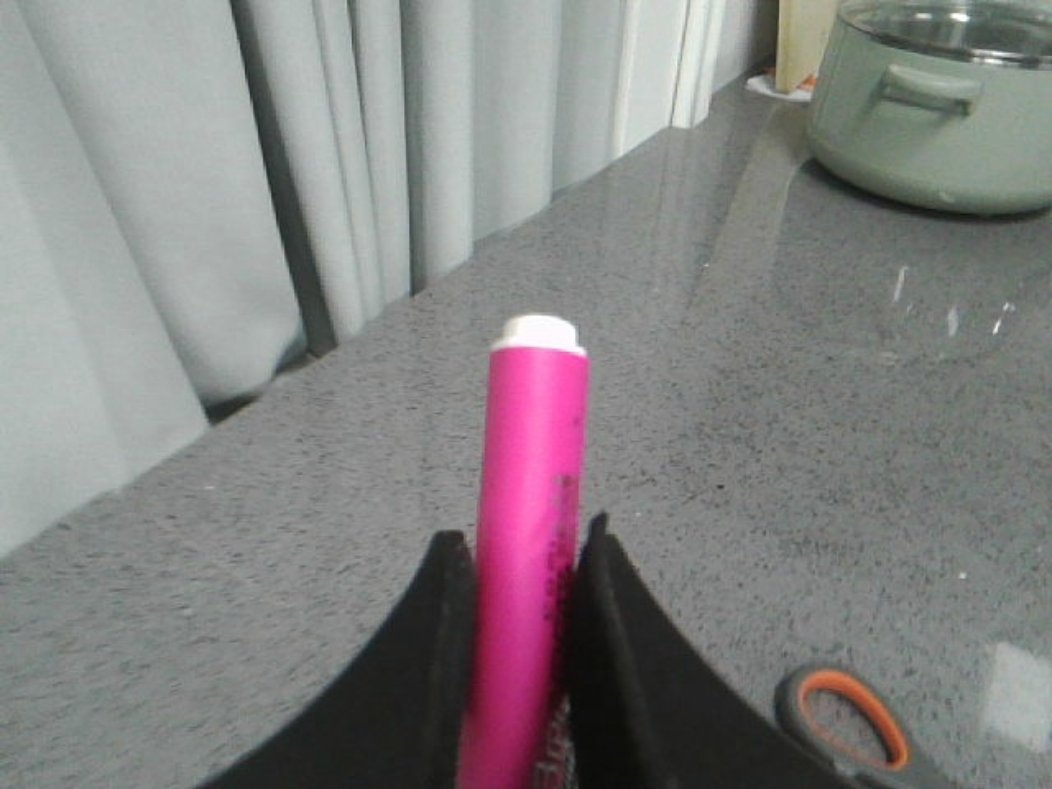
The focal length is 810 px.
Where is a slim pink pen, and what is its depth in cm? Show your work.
Location: (538, 362)
Edge pixels: (477, 550), (574, 556)
Size in pixels = sqrt((574 - 477)^2 + (556 - 550)^2) = 97 px
Physical size ≈ 1.3 cm
Distance from the camera = focal length * physical size / size in pixels = 810 * 1.3 / 97 = 10.9 cm
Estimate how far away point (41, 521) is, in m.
0.390
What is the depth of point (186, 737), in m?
0.310
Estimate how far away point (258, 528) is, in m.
0.397
